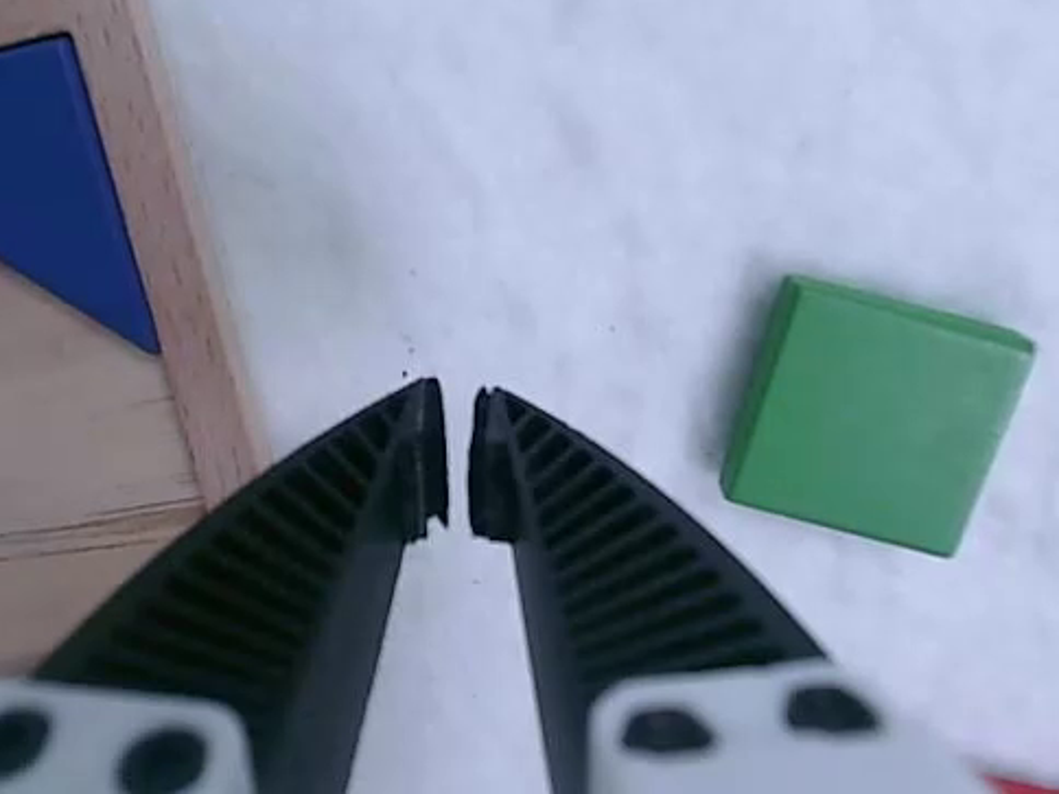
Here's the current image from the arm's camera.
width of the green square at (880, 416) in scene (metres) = 0.037
